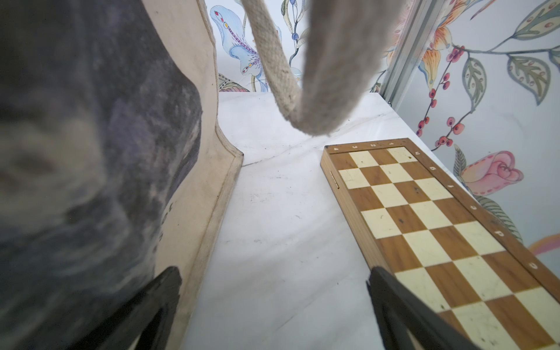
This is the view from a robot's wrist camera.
In three-dimensional space, how far apart are point (264, 328) and point (452, 227)? [m] Round it.
0.18
Need depth of point (458, 327) from the camera. [m] Round it.
0.13
I want to know how far point (234, 157) is from point (398, 43). [m] Round it.
0.41
In terms of distance from the camera, does point (264, 328) exceed point (234, 157)? Reply YES or NO.
NO.
If you stretched a string from point (162, 306) straight to point (284, 224), how long would it be? [m] Round it.
0.14
Depth check: which is nearer the camera, point (452, 227) or point (162, 306)?
point (162, 306)
Estimate the depth separation of point (398, 43) relative to point (284, 224). [m] Round it.
0.20
